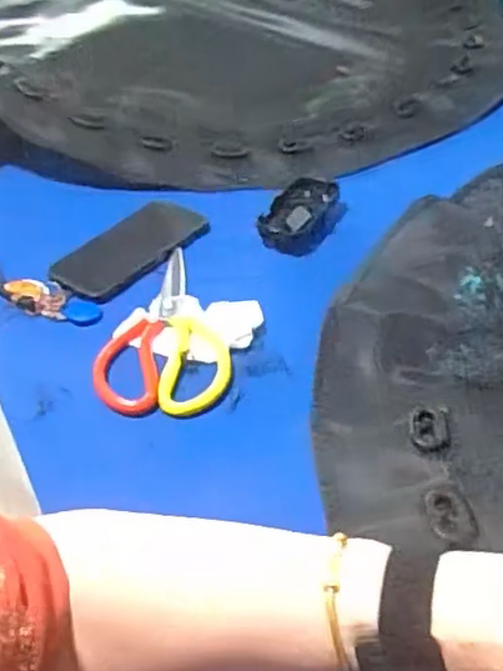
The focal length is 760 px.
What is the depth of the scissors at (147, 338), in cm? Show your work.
Opposite edges: (177, 248), (177, 416)
Actual size parallel to the image plane ≈ 14.6 cm
Size in the image = 416 − 248 = 168 px
Depth = focal length × actual size / size in the image = 760 × 14.6 / 168 = 66.0 cm
